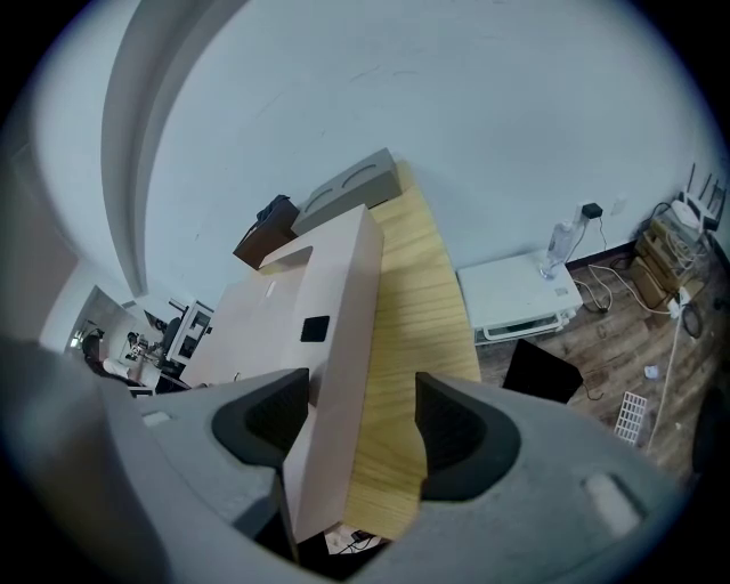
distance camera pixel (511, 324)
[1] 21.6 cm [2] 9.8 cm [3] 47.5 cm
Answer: 3
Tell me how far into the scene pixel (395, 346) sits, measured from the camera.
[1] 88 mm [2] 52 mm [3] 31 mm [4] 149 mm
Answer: 4
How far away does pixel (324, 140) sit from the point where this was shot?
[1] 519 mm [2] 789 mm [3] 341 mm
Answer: 3
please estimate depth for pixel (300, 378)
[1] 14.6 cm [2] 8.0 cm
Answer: 2
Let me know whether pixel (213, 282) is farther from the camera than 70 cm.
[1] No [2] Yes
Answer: 2
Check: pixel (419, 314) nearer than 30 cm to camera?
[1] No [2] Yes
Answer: 2
